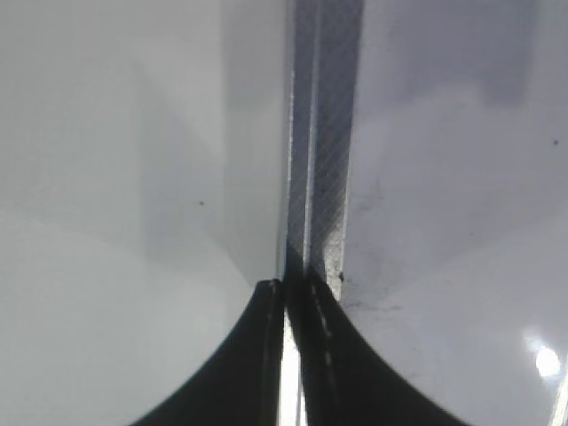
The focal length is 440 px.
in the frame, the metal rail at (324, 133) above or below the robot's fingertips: above
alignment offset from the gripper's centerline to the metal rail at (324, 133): 0.01 metres right / 0.05 metres up
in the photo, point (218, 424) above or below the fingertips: below
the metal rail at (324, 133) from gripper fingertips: 0.05 metres
